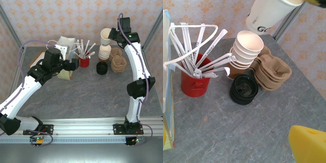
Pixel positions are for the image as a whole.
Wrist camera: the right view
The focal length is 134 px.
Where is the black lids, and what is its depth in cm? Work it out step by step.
Location: (243, 90)
Endpoints: (235, 101), (251, 77)
Apparent size = sqrt((251 - 235)^2 + (101 - 77)^2) = 29 px
Physical size: about 10.5 cm
Depth = focal length * physical size / apparent size = 134 * 10.5 / 29 = 48.5 cm
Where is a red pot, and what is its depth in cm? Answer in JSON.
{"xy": [195, 83], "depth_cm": 37.3}
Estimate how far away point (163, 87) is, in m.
0.442
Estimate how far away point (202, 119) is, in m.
0.422
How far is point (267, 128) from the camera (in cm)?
46.3
